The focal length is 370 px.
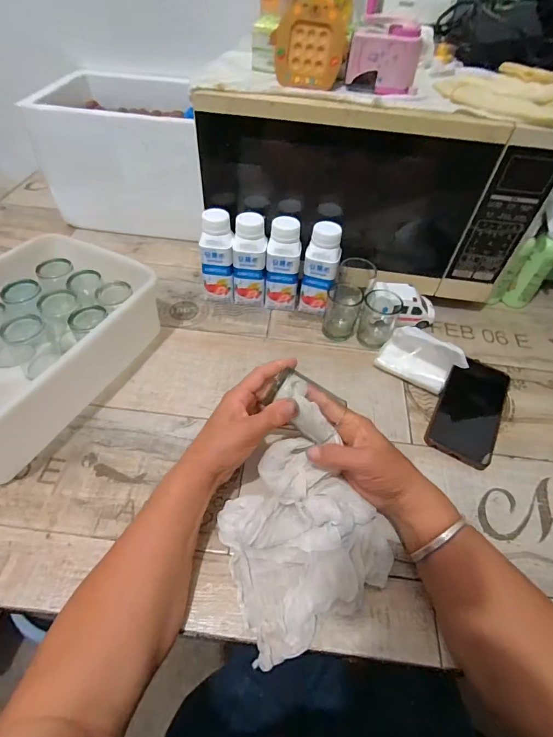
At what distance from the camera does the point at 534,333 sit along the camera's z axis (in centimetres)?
60.1

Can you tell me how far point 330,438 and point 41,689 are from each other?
281 millimetres

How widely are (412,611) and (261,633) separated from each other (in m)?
0.14

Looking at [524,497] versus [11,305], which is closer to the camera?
[524,497]

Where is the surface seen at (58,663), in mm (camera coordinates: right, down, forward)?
(-153, 207, 262)

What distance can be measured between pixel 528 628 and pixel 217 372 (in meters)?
0.41

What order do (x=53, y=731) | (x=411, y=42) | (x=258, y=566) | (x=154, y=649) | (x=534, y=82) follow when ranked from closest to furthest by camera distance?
(x=53, y=731) → (x=154, y=649) → (x=258, y=566) → (x=411, y=42) → (x=534, y=82)

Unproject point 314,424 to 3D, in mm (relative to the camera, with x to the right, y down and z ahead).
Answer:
(37, 54, 363)

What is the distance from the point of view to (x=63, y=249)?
1.725 feet

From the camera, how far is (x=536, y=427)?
479mm

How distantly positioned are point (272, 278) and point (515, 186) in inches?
13.06

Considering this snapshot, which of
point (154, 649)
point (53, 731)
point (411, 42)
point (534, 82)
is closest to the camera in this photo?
point (53, 731)

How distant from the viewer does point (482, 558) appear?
308 mm

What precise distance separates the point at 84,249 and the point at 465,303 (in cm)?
59.7

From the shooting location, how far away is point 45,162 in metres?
0.64

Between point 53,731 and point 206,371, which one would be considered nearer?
point 53,731

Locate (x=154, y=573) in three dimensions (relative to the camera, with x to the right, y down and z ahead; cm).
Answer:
(-10.0, 16.7, 30.5)

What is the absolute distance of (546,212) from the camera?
1.694ft

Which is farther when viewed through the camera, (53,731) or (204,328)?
(204,328)

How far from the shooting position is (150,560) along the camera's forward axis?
12.06 inches

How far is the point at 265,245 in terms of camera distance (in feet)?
1.76

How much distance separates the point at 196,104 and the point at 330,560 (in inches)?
20.49

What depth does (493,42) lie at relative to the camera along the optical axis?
516 millimetres
